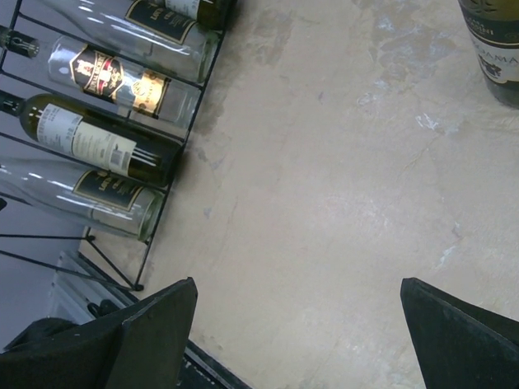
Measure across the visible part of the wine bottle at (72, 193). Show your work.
Real size ≈ 7.9 cm
Edge pixels: (66, 217), (81, 165)
Size in pixels = √((81 - 66)² + (217 - 165)²) = 54 px
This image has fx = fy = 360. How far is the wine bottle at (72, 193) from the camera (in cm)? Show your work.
Distance from the camera = focal length × real size / size in pixels = 360 × 7.9 / 54 = 52.7 cm
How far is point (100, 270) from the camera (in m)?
0.661
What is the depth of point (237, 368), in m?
0.454
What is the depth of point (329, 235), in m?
0.409
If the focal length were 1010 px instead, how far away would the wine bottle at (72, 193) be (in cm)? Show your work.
Distance from the camera = focal length × real size / size in pixels = 1010 × 7.9 / 54 = 147.8 cm
